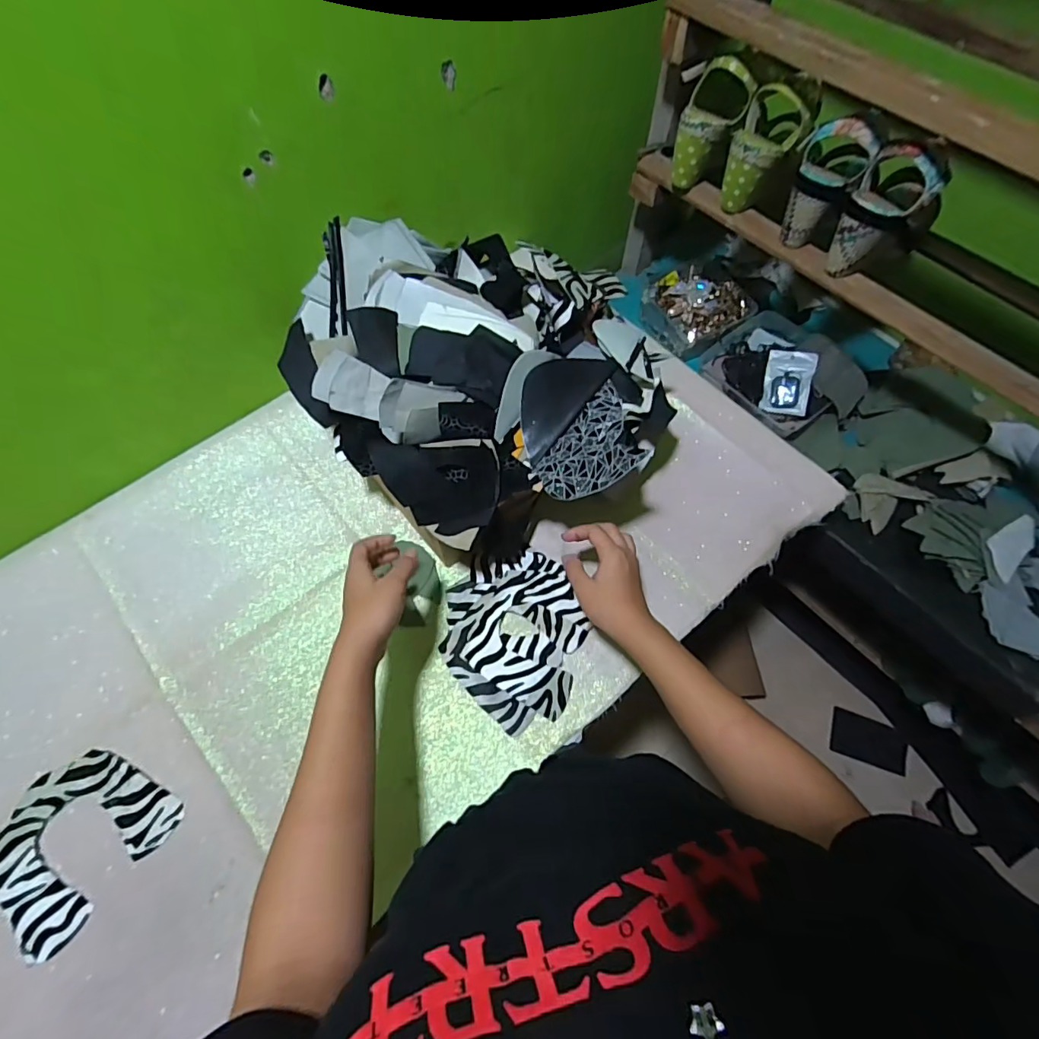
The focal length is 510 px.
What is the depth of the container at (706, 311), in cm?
92.2
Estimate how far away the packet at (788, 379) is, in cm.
81.1
